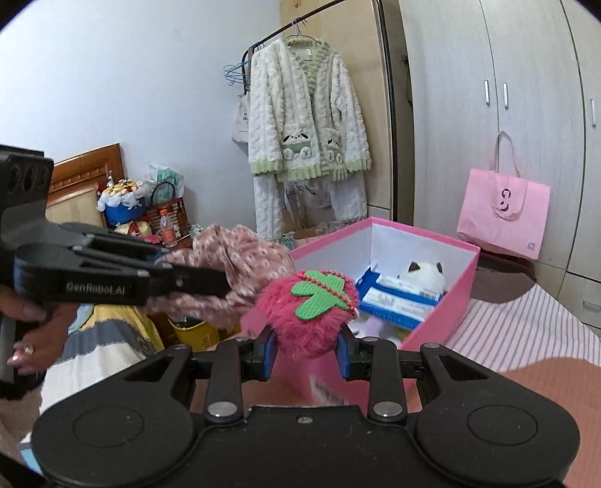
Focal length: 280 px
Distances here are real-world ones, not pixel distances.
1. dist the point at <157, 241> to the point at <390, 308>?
Around 1147 mm
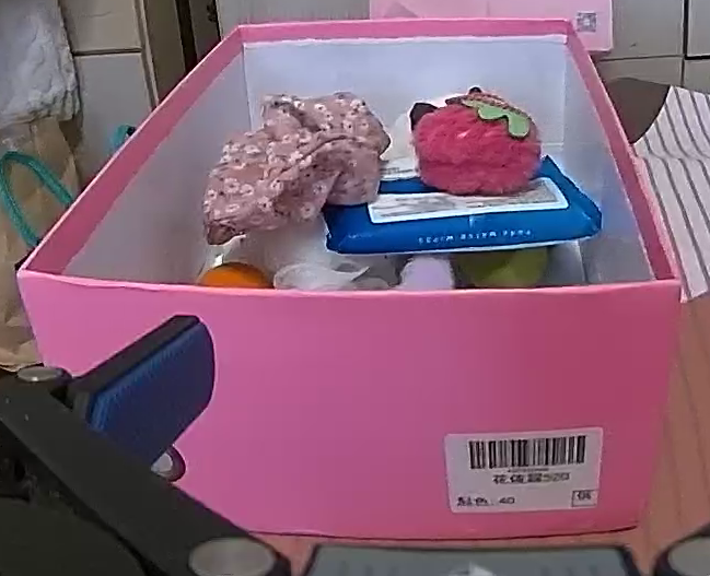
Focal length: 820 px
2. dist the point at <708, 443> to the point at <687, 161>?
Around 269 mm
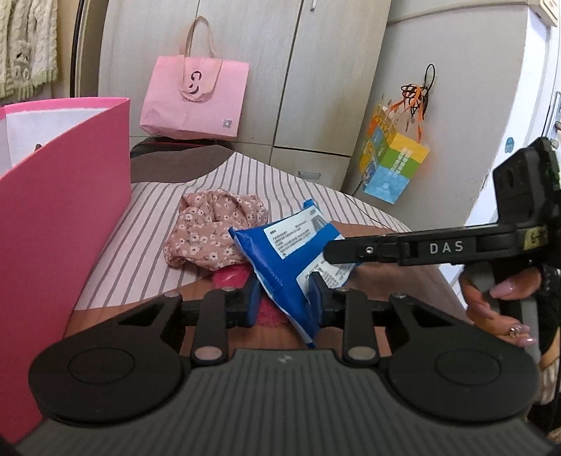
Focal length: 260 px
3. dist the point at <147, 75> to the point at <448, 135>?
Around 951 mm
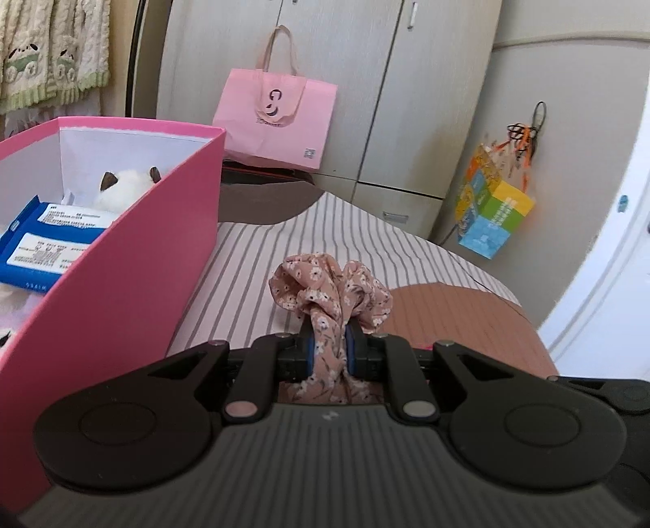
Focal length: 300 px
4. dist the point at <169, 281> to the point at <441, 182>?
Around 1039 mm
